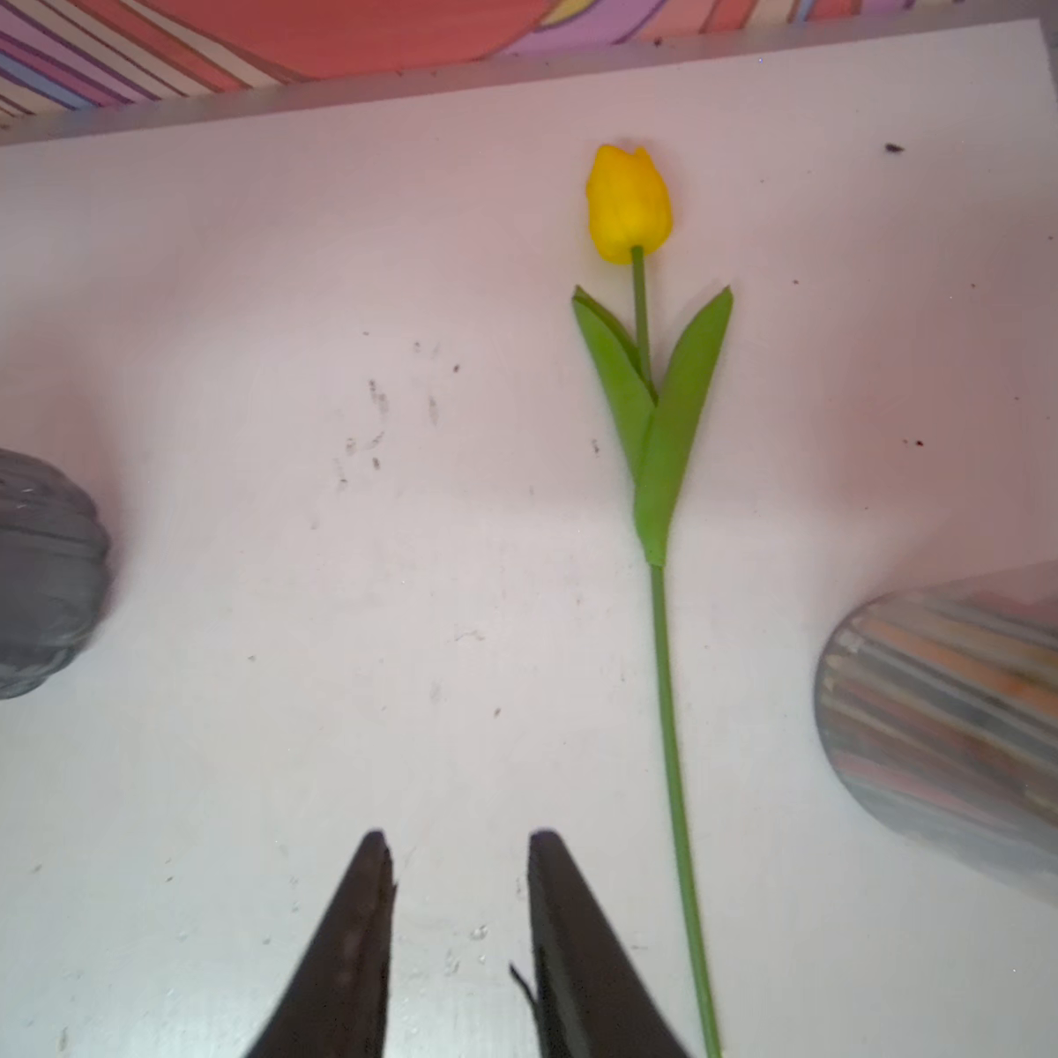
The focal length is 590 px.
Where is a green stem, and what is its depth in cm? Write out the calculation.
Location: (641, 302)
Endpoints: (634, 247), (646, 385)
Size in pixels = √((646 - 634)² + (385 - 247)²) = 139 px
Actual size ≈ 6.1 cm
Depth = focal length × actual size / size in pixels = 590 × 6.1 / 139 = 25.9 cm
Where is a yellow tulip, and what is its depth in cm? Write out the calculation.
Location: (623, 189)
Endpoints: (589, 206), (668, 200)
Size in pixels = √((668 - 589)² + (206 - 200)²) = 79 px
Actual size ≈ 3.4 cm
Depth = focal length × actual size / size in pixels = 590 × 3.4 / 79 = 25.4 cm
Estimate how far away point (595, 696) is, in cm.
23.6
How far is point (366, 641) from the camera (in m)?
0.254
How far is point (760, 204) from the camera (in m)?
0.271
